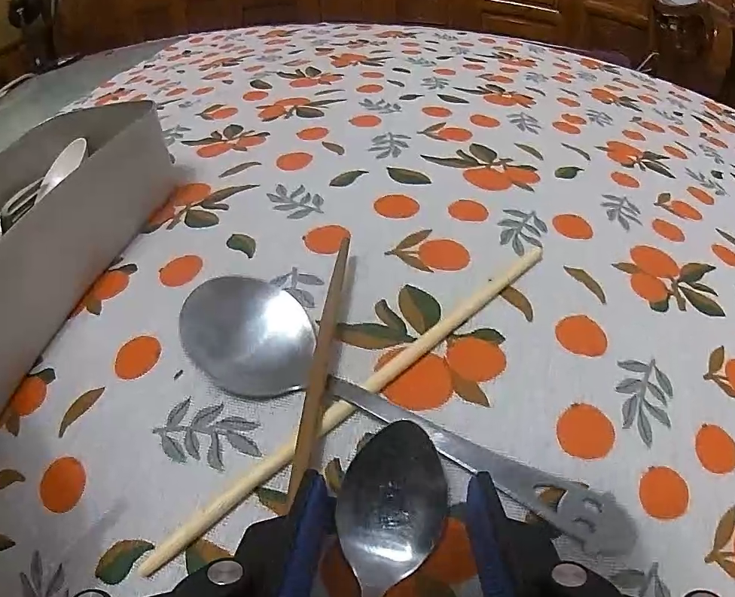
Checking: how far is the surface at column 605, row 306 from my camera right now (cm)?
17.5 cm

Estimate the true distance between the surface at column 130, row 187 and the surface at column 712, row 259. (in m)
0.306 m

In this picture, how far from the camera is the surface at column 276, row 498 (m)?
0.123 m

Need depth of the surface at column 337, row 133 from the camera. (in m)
0.290 m

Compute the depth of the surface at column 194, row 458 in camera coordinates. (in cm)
13.3 cm

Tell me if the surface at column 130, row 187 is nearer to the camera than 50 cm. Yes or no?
yes

